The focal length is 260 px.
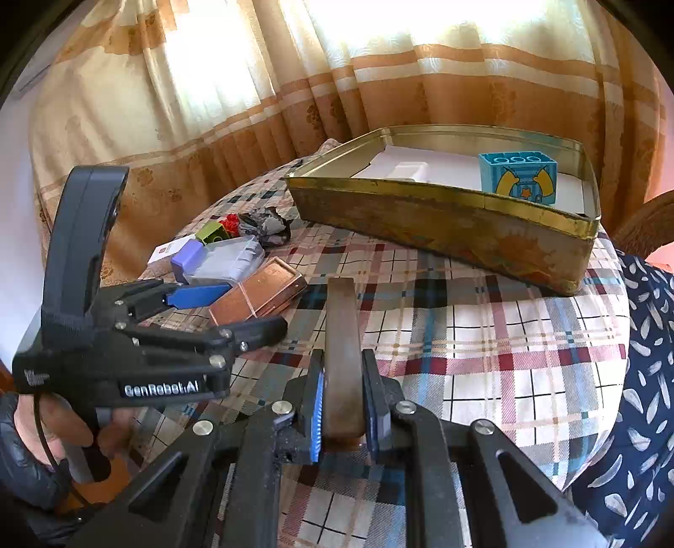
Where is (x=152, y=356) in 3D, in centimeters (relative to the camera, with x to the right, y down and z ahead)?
(-8.2, 2.9, 8.9)

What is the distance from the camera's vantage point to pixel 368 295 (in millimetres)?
172

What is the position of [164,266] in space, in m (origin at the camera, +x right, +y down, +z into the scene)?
(-0.230, -0.032, 0.282)

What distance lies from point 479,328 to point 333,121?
671 millimetres

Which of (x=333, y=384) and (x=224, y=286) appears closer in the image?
(x=333, y=384)

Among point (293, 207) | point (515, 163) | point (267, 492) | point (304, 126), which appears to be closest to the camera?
point (267, 492)

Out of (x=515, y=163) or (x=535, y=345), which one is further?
(x=515, y=163)

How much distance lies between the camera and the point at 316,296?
0.187m

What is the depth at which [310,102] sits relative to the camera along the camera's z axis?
0.557m

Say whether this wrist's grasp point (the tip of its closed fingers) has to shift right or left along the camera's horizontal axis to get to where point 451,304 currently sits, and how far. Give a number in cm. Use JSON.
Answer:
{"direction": "right", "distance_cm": 6.5}

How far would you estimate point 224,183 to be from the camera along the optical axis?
113.2cm

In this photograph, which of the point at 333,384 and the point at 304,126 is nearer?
the point at 333,384

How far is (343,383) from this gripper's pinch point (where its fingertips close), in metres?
0.029

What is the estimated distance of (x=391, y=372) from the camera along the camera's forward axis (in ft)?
0.405

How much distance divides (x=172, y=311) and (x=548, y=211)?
311mm

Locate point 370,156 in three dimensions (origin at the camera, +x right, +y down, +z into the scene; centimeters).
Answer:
(4.4, -19.5, 33.9)

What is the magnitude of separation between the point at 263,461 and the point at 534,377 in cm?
11.6

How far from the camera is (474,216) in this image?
0.133m

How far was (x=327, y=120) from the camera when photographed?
0.590 meters

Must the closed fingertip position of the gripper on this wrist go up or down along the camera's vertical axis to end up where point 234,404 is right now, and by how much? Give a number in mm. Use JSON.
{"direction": "down", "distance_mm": 30}

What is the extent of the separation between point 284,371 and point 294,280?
0.066m

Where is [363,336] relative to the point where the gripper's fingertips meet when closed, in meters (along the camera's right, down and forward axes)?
(0.012, -0.010, 0.019)

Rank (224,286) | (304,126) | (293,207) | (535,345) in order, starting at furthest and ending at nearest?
(304,126)
(293,207)
(224,286)
(535,345)

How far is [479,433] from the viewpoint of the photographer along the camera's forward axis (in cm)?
6.1

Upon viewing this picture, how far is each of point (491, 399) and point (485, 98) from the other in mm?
528

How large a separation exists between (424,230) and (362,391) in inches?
4.77

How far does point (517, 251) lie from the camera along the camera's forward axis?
12.4cm
